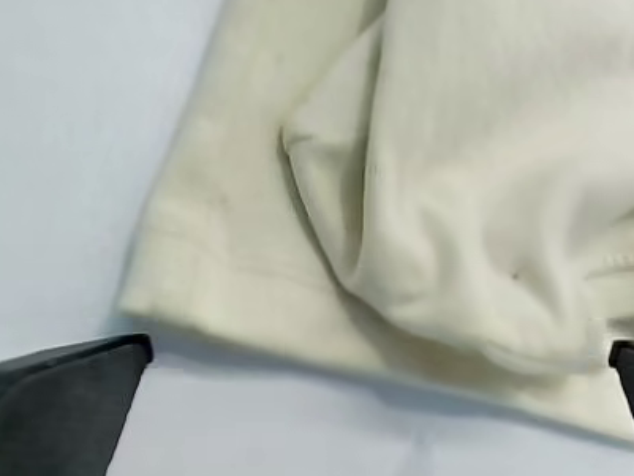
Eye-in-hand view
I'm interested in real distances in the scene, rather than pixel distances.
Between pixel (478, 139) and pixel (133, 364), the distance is 3.5 in.
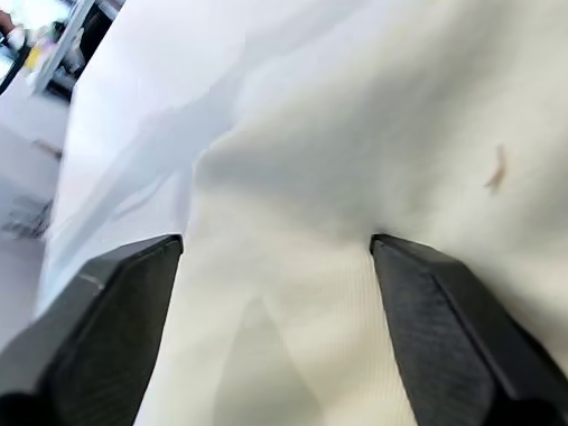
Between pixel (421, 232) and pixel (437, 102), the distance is 1.3 in.
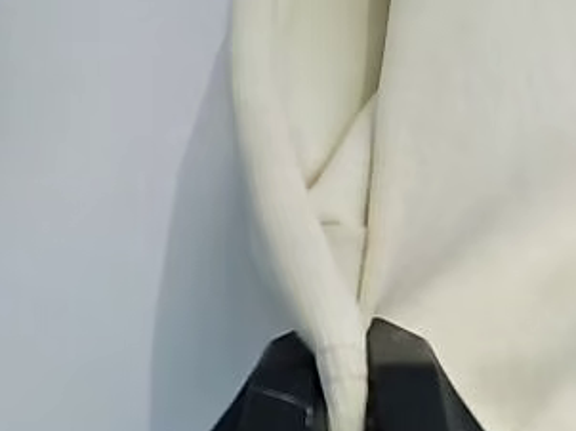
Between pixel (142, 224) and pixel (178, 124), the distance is 1.1 in.
